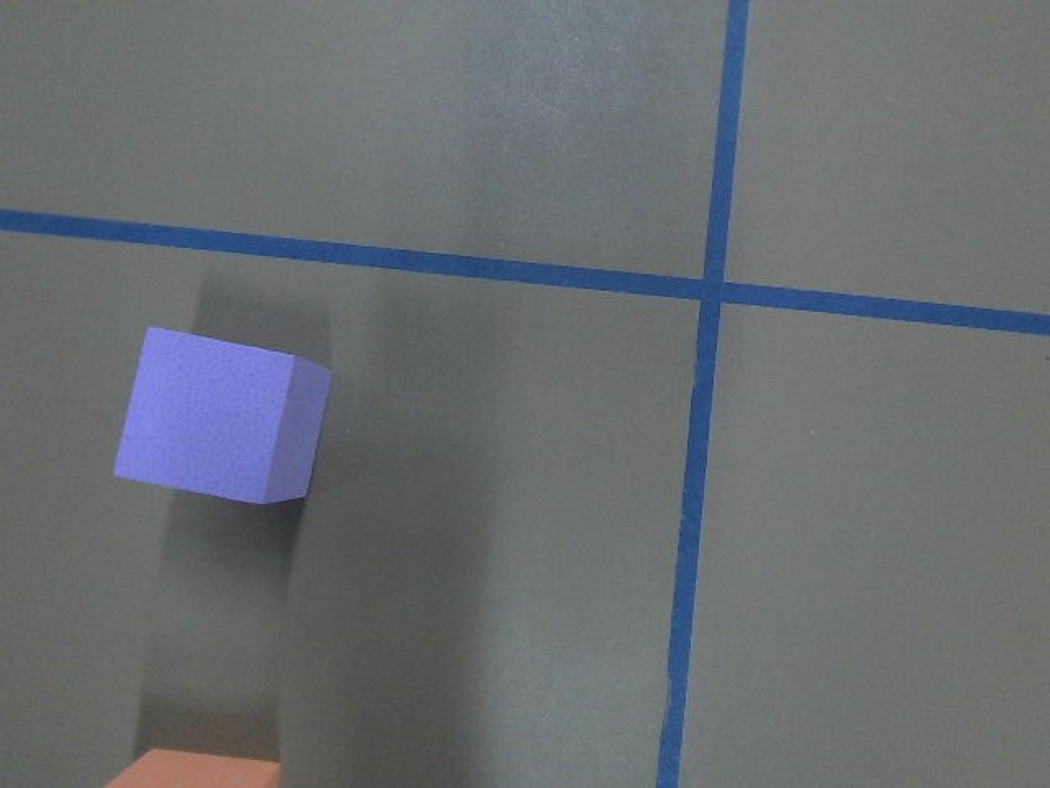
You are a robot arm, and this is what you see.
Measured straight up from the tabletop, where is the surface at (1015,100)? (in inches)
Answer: 0.0 inches
